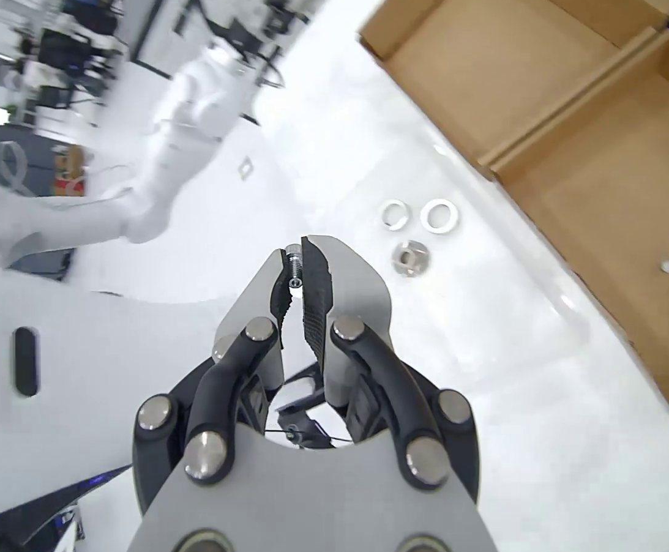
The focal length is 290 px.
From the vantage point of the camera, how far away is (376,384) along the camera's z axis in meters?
0.076

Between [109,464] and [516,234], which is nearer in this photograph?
[109,464]

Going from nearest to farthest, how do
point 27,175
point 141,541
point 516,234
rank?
point 141,541
point 516,234
point 27,175

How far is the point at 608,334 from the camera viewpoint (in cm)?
32.1

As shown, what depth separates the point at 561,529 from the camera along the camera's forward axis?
0.342 metres

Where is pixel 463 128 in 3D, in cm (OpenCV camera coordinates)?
(18.1, -21.1, 41.3)

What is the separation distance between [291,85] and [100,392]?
2.173ft

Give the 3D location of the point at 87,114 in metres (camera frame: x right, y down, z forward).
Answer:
(-3.232, -2.085, 3.404)

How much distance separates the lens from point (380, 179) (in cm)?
49.3

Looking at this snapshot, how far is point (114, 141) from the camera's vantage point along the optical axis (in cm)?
318.8

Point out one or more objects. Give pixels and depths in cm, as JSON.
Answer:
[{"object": "small silver screw", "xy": [295, 262], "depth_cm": 12.5}]

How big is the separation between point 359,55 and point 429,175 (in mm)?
285

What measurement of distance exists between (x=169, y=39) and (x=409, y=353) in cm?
91.4

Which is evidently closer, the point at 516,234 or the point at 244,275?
the point at 516,234

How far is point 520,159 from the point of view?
338 mm

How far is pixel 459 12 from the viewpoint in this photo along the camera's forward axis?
16.32 inches

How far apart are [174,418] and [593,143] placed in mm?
467

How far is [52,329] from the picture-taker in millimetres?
293
